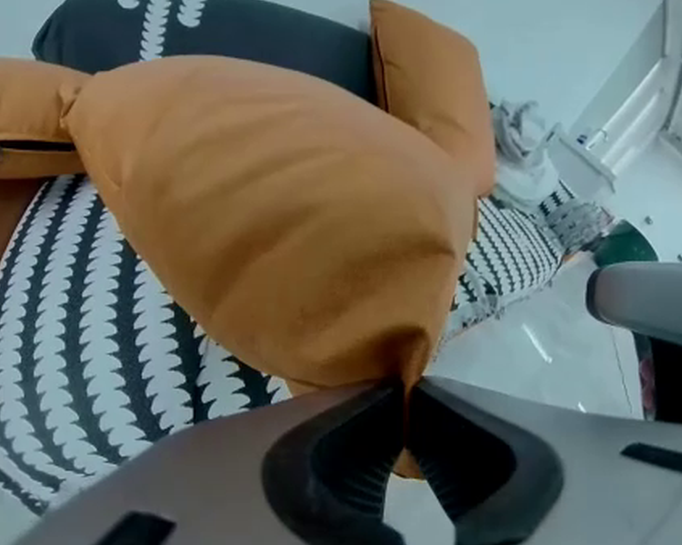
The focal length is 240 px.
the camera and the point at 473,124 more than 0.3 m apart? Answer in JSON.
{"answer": true}
